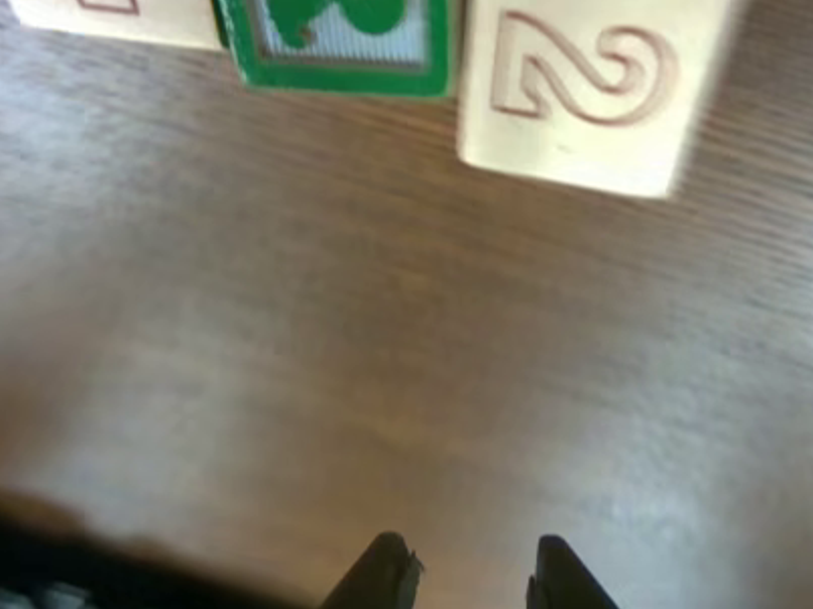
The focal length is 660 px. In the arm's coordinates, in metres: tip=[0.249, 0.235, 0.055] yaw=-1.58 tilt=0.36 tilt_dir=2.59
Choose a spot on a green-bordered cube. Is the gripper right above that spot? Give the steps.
Green-bordered cube: at (339, 29)
Where the gripper would land: (525, 292)
Error right in the image ≈ -0.023 m
Error up in the image ≈ 0.063 m
Image right, in the arm's axes = (cos(yaw), sin(yaw)) = (cos(-1.58), sin(-1.58)) = (-0.009, -1.000)
Image up, in the arm's axes = (-sin(yaw), cos(yaw)) = (1.000, -0.009)
Move = error right × image right + error up × image up = -0.023 × (-0.009, -1.000) + 0.063 × (1.000, -0.009) = (0.063, 0.022) m
Goal = tip + move = (0.249, 0.235) + (0.063, 0.022) = (0.312, 0.257) m
Length of the move = √(0.063² + 0.022²) = 0.067 m
Lined up (within 0.02 m)? 0.067 ≥ 0.02, so no
